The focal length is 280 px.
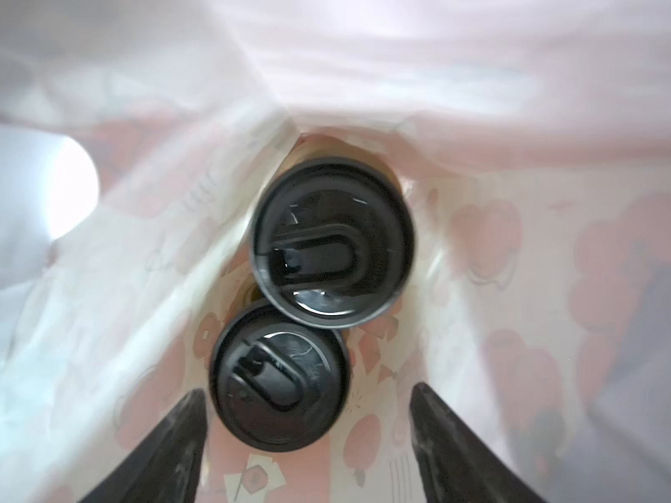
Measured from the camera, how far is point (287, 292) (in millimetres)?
130

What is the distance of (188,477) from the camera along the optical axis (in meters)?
0.08

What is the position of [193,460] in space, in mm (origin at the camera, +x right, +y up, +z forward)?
(-42, -57, 82)

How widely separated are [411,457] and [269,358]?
8.2 cm

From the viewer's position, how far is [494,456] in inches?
2.65

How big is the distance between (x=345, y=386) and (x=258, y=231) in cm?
8.2

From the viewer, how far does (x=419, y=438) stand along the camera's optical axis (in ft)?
0.30

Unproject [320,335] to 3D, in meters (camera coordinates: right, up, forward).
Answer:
(-0.008, -0.036, 0.133)

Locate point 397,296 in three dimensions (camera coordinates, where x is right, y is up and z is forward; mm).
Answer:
(28, -19, 135)

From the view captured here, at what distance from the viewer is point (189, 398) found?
0.08 meters

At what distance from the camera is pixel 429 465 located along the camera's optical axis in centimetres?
8.7

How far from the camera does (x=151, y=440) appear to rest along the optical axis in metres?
0.07

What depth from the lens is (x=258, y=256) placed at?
0.12 meters

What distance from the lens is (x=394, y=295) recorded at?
0.442ft

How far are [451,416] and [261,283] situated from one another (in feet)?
0.28
